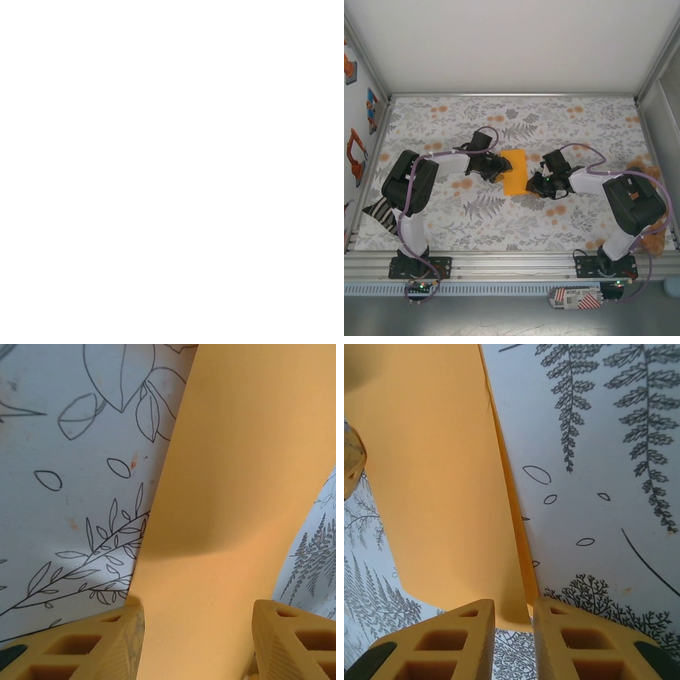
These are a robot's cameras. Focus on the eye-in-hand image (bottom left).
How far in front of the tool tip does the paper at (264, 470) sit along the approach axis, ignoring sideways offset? Approximately 3.0 cm.
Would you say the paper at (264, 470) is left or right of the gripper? Right.
